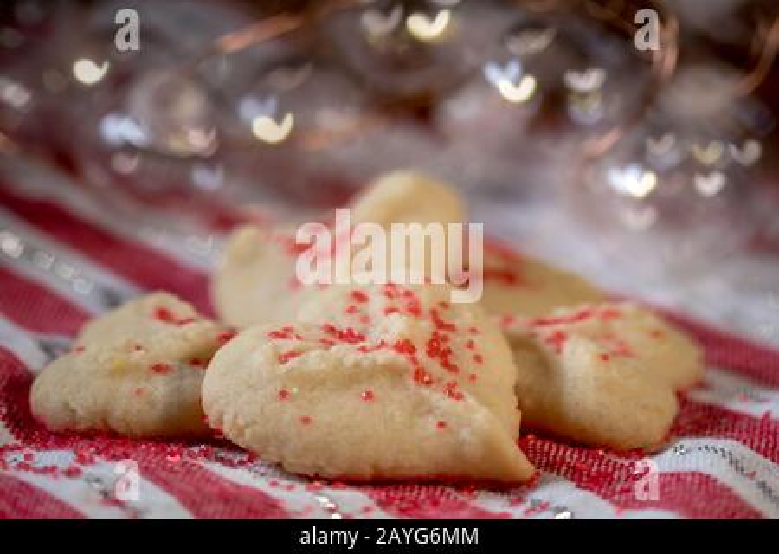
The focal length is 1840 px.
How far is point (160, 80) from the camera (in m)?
0.368
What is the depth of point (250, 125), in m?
0.372
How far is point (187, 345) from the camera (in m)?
0.279
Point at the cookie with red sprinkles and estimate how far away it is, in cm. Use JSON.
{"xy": [373, 388], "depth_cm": 26.1}
